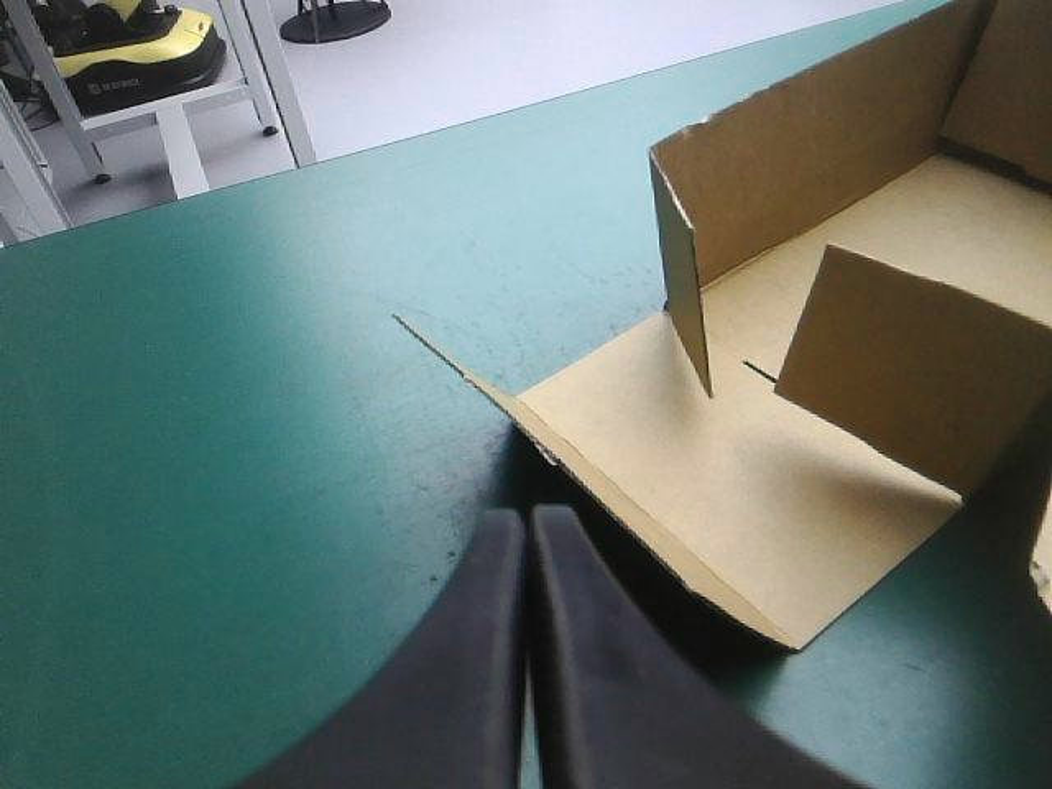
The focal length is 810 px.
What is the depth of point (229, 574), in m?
0.35
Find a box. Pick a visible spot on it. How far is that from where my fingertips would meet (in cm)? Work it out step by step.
Where the fingertips would meet: pixel (529, 567), depth ≈ 12.0 cm
Box: pixel (842, 365), depth ≈ 33.2 cm
Forward = object depth − fingertip depth = 33.2 − 12.0 = 21.2 cm
Right of the fingertips ≈ 13.0 cm
Down from the fingertips ≈ -2.7 cm
Total distance = √(forward² + right² + down²) = √(21.2² + 13.0² + (-2.7)²) = 25.0 cm
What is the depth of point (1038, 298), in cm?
43.2
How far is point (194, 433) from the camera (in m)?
0.43
